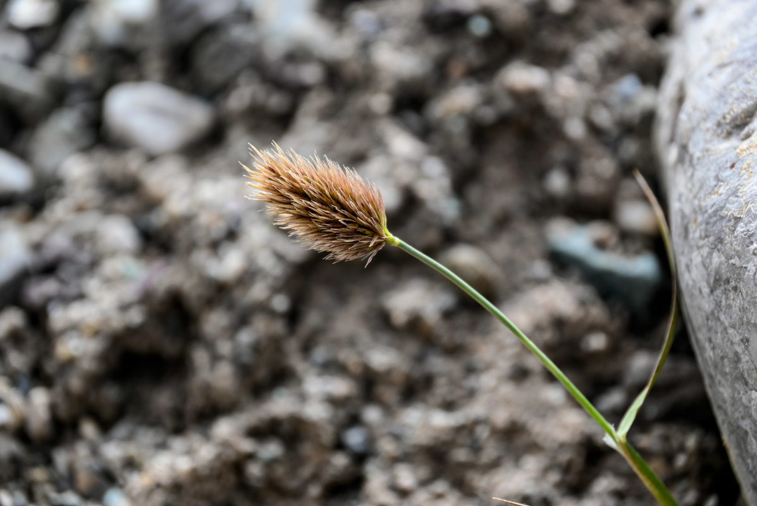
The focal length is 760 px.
| sensor-to-narrow grass leaf @ x=673, y=314 distance (centimeters) | 14.7 |
| the fluffy inflorescence @ x=319, y=202 longest dimension (centimeters) | 2.9 |
| the fluffy inflorescence @ x=319, y=202 depth (centimeters) | 13.4 |
| the fluffy inflorescence @ x=319, y=202 est. width (centimeters) | 1.5 |
